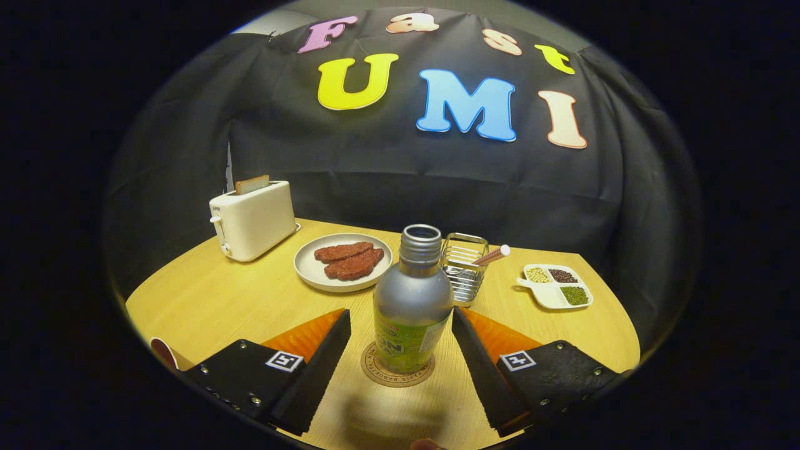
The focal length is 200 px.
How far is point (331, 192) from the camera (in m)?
0.713
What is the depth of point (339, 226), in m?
0.586
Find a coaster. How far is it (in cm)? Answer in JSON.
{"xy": [395, 379], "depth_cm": 17.3}
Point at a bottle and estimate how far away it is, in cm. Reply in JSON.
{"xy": [412, 300], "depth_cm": 11.8}
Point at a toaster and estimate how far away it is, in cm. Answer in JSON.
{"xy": [253, 218], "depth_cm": 38.2}
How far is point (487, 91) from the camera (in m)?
0.461
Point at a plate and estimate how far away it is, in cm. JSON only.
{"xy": [309, 269], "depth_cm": 36.9}
